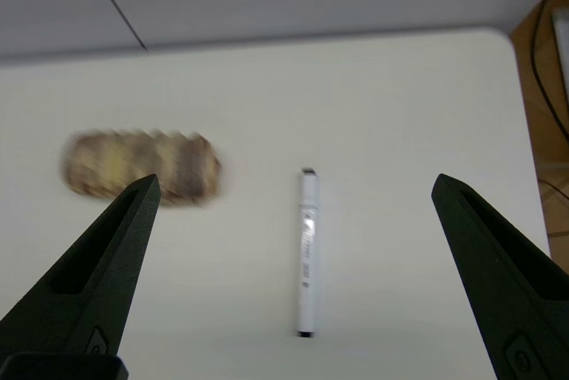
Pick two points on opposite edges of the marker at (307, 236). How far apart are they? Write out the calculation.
Physical span ≈ 17.9 cm
Edge pixels: (306, 337), (309, 168)
Apparent span = √((309 - 306)² + (337 - 168)²) = 169 px
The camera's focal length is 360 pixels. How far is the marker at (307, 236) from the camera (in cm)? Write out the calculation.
Depth = focal length · physical span / apparent span = 360 · 17.9 / 169 = 38.1 cm
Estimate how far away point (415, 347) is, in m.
0.350
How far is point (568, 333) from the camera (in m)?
0.069
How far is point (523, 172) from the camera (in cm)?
38.2
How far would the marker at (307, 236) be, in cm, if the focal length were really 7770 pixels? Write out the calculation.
Depth = focal length · physical span / apparent span = 7770 · 17.9 / 169 = 823.0 cm
